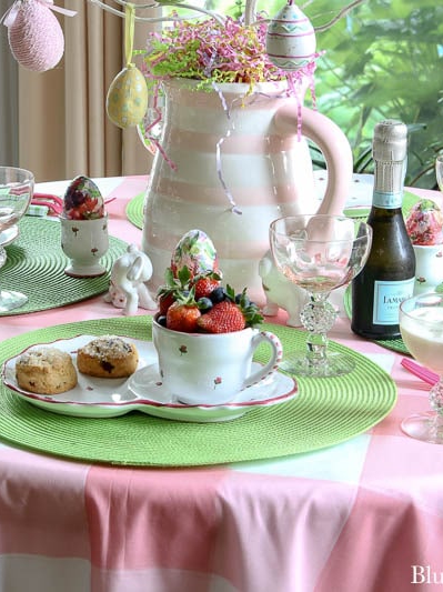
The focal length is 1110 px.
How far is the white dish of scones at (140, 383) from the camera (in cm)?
128.8
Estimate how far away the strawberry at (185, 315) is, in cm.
122.2
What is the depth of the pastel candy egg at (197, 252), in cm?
145.8
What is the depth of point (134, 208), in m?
2.160
